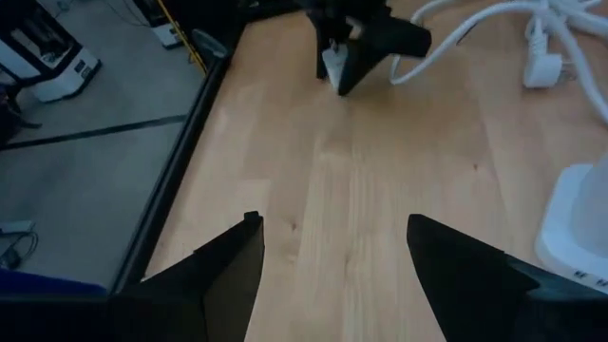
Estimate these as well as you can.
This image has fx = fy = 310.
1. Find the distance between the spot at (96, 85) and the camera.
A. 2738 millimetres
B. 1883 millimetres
A
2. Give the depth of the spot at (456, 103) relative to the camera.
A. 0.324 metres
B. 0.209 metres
A
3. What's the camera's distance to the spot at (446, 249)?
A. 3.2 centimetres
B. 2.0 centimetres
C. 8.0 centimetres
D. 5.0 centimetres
C
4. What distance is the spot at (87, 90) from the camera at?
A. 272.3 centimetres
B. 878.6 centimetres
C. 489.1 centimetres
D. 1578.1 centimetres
A
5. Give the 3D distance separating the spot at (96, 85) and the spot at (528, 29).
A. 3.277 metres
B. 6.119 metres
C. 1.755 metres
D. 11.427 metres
A
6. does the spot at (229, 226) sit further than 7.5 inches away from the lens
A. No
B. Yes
B
